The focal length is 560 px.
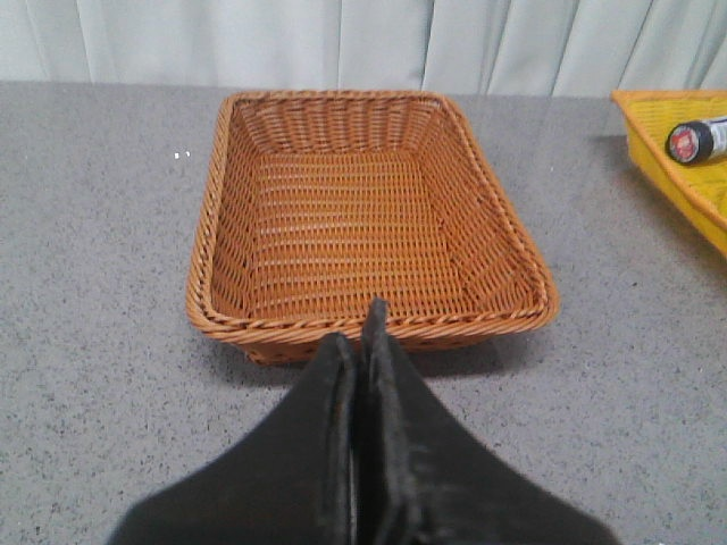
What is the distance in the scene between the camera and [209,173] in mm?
457

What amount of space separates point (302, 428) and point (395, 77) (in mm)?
720

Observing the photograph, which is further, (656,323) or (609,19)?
(609,19)

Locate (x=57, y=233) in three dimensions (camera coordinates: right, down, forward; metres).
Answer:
(-0.267, -0.012, 0.488)

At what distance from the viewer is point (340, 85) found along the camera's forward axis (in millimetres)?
750

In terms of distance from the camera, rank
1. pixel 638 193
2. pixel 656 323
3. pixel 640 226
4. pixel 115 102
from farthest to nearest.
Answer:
pixel 115 102
pixel 638 193
pixel 640 226
pixel 656 323

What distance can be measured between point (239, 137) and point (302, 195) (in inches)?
3.40

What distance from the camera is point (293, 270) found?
453 millimetres

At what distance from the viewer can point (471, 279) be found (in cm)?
44.7

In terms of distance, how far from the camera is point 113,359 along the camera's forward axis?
0.390m

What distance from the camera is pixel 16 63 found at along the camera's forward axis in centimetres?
69.4

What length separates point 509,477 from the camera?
69mm

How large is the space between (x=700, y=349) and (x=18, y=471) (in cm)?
47.4

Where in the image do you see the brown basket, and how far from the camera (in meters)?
(364, 216), 0.517 meters

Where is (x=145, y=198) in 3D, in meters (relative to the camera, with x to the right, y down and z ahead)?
(-0.209, -0.047, 0.535)

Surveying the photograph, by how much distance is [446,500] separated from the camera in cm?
6.2

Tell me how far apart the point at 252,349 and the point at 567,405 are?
0.712ft

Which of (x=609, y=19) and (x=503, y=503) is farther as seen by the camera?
(x=609, y=19)
